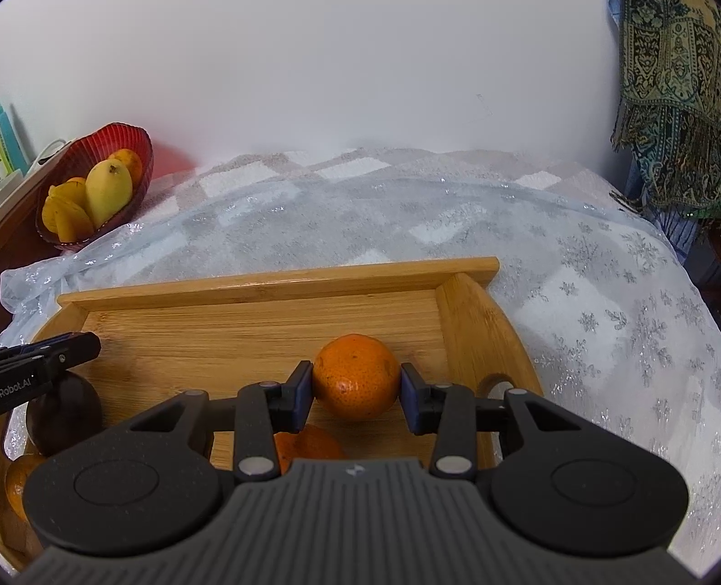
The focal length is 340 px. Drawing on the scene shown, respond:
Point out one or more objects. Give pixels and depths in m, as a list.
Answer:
- mandarin [356,377]: 0.123 m

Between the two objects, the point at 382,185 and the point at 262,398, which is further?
the point at 382,185

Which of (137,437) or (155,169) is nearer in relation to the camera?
(137,437)

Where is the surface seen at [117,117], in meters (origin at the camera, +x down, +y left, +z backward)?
(-0.308, 0.429, -0.421)

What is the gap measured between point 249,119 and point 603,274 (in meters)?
0.504

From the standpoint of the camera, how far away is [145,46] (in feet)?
1.104

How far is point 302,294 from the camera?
22.3cm

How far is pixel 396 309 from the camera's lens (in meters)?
0.213

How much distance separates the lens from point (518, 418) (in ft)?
0.242

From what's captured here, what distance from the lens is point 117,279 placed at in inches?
11.10

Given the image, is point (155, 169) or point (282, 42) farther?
point (155, 169)

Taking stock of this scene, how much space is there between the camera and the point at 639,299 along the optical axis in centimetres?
21.2

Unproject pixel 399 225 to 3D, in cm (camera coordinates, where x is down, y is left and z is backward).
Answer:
(-5.9, -3.5, -29.3)

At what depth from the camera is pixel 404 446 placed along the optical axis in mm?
157

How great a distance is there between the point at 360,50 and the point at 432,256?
325 mm

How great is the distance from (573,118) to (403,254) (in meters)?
0.413

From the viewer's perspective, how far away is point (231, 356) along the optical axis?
7.88 inches

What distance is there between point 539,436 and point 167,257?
1.097 feet
